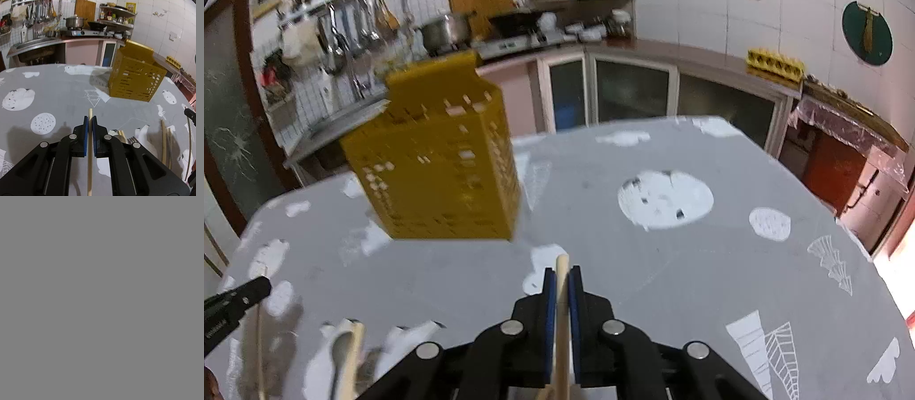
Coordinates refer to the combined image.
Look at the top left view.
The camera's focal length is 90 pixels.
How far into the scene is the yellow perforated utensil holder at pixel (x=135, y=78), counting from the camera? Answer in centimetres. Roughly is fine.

The yellow perforated utensil holder at pixel (x=135, y=78) has a depth from the camera of 23 cm.

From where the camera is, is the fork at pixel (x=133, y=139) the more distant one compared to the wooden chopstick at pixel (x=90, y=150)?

yes

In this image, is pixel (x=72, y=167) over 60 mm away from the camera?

yes

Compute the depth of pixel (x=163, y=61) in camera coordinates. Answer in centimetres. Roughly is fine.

The z-distance from the camera to pixel (x=163, y=61) is 95 cm.

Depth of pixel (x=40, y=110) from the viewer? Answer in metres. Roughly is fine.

The distance between the lens and pixel (x=40, y=110) is 0.20 m.

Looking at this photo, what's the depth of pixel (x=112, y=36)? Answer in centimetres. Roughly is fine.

Relative to the camera, pixel (x=112, y=36) sits at a depth of 141 cm.

